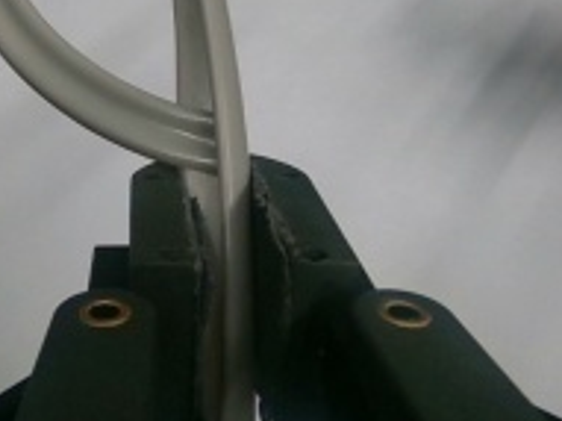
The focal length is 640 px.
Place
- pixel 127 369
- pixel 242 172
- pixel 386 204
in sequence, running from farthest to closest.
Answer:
pixel 386 204 > pixel 242 172 > pixel 127 369

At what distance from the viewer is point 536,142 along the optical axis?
0.48 meters

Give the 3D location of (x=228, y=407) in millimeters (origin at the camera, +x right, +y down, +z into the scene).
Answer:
(-8, 27, 90)

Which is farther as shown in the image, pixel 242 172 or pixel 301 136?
pixel 301 136

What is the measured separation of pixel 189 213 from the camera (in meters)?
0.09

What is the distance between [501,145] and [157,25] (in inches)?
9.83

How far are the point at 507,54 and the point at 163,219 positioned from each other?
1.587ft

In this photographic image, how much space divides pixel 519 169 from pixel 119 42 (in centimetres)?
28.1

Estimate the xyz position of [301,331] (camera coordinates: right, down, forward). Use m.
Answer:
(0.002, 0.015, 0.081)

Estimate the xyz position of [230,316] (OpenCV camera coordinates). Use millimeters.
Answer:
(-7, 15, 93)

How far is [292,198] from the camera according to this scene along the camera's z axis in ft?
0.31

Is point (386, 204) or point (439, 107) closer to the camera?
point (386, 204)

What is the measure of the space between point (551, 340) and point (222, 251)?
1.152 feet

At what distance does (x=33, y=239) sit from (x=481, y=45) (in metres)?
0.37

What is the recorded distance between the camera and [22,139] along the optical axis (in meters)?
0.36

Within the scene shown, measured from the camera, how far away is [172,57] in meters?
0.42

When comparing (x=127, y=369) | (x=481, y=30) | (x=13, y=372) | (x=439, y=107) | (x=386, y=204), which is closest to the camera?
(x=127, y=369)

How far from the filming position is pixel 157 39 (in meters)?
0.42

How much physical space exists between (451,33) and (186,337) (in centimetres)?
48.0

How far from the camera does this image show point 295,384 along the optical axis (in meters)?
0.08

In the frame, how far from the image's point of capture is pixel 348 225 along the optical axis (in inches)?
15.66

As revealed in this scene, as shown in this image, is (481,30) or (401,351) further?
(481,30)

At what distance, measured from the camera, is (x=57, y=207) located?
0.34 m
